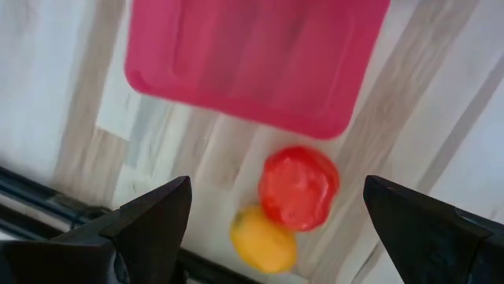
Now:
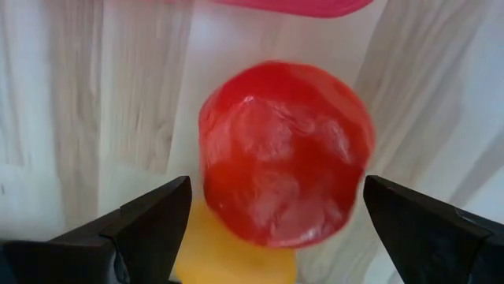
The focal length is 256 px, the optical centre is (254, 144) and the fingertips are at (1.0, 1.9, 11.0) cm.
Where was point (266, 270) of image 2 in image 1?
[281, 246]
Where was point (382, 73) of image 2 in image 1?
[349, 156]
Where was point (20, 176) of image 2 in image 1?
[148, 182]
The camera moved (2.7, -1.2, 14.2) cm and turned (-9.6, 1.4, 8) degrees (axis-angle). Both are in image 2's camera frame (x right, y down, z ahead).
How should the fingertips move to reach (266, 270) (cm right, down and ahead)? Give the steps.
Match in image 1: (281, 246)
Lens distortion: small
Without the rotation = (281, 246) rotated by (9.6, -1.4, -8) degrees = (284, 195)
Parallax in y = 195 - 270 = -75 px
Pixels from centre = 195 - 144 = 51 px
Depth = (focal length × move down - pixels from centre × move ahead) / parallax = (256 × (-1.2) - 51 × 14.2) / (-75) = (-307.2 - 724.2) / (-75) = -1031.4 / (-75) = 13.8 cm
Right of the camera = (x - centre x) × depth / focal length = (266 - 254) × 13.8 / 256 = 0.6 cm
Down from the camera = (y - centre y) × depth / focal length = (270 - 144) × 13.8 / 256 = 6.8 cm
Offset = (right, down, depth) - fingertips = (0.6, 6.8, 13.8) - (1.0, 1.9, 11.0) = (-0.4, 4.9, 2.8) cm
Between the fingers? no
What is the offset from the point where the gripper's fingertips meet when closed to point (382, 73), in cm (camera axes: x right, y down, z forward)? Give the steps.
Match in image 1: (349, 156)
Lens distortion: small
Without the rotation = (349, 156) rotated by (9.6, -1.4, -8) degrees = (341, 100)
Parallax in x = 341 - 382 = -41 px
Pixels from centre = 341 - 254 = 87 px
Depth = (focal length × move right - pixels from centre × move ahead) / parallax = (256 × 2.7 - 87 × 14.2) / (-41) = (691.2 - 1235.4) / (-41) = -544.2 / (-41) = 13.3 cm
Right of the camera = (x - centre x) × depth / focal length = (382 - 254) × 13.3 / 256 = 6.7 cm
Down from the camera = (y - centre y) × depth / focal length = (73 - 144) × 13.3 / 256 = -3.7 cm
Offset = (right, down, depth) - fingertips = (6.7, -3.7, 13.3) - (1.0, 1.9, 11.0) = (5.7, -5.6, 2.3) cm
Between the fingers? no
